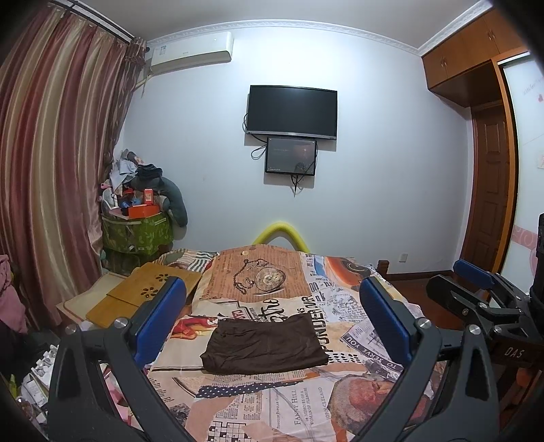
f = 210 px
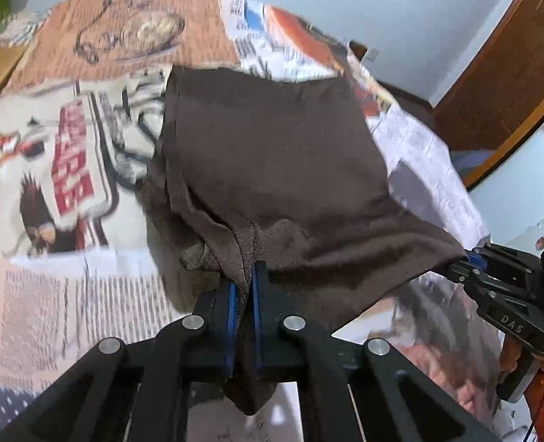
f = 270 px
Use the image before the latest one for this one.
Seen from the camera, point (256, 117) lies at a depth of 154 cm.
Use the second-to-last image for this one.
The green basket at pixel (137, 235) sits 137 cm from the camera.
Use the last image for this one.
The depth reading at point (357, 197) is 27 cm.
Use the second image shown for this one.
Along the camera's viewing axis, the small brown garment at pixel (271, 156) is 24 cm out.
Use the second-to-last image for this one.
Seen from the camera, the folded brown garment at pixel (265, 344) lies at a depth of 43 cm.
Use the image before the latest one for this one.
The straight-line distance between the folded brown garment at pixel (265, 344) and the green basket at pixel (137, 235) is 140 cm.
